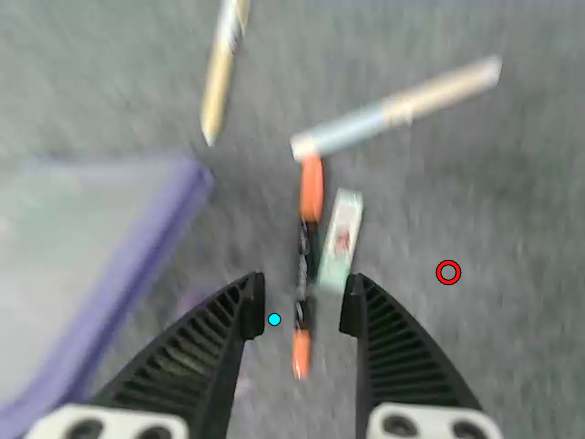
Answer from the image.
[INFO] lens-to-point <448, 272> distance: 25.8 cm
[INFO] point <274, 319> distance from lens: 26.5 cm
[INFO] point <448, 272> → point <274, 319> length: 11.4 cm
